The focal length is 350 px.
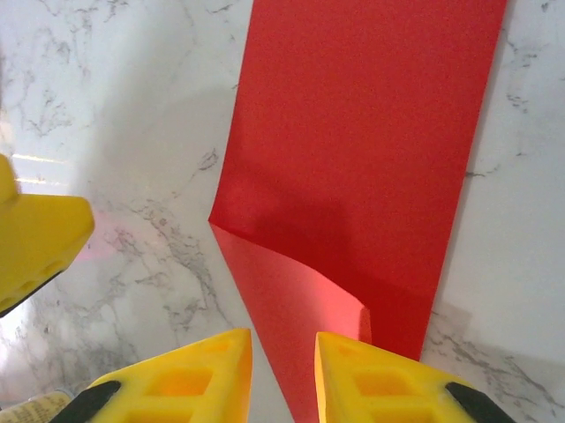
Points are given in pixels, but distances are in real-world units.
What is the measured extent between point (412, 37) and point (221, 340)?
0.348 feet

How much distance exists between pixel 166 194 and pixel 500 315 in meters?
0.153

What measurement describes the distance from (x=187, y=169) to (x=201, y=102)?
3.3 cm

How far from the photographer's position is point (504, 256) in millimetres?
93

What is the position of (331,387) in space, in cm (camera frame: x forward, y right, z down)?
(6.5, 0.9, 3.3)

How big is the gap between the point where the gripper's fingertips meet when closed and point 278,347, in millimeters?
45

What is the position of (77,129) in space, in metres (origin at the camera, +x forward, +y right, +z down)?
(0.243, -0.145, -0.060)

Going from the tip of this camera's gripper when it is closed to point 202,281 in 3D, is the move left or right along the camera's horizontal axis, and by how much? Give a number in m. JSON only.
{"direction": "left", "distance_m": 0.038}

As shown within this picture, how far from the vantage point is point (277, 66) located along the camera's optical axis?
0.460ft

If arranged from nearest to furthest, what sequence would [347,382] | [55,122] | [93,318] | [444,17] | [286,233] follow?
[347,382]
[444,17]
[286,233]
[93,318]
[55,122]

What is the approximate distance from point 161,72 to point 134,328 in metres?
0.142

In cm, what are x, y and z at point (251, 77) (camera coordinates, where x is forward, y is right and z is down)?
(14.8, -1.3, -5.9)

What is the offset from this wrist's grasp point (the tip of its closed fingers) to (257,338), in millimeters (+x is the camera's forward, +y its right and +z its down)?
(50, -11, 15)

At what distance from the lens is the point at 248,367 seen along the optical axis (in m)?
0.087

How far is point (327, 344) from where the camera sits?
0.080 meters

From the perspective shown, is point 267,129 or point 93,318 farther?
point 93,318

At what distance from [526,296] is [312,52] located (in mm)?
107

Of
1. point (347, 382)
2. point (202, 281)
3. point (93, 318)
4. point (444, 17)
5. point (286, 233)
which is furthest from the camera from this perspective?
point (93, 318)

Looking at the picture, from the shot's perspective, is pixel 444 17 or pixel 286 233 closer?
pixel 444 17

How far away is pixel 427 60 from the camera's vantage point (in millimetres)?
106

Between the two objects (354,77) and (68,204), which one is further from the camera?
(68,204)

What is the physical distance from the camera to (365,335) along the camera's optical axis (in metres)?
0.114

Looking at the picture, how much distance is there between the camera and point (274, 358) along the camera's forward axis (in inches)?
5.38

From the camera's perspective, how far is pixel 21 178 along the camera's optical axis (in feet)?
0.994

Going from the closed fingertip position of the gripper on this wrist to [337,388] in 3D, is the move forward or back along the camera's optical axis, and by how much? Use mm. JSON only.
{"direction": "back", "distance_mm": 31}

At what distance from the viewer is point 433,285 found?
0.339 feet

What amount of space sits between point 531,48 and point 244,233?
11.3 centimetres
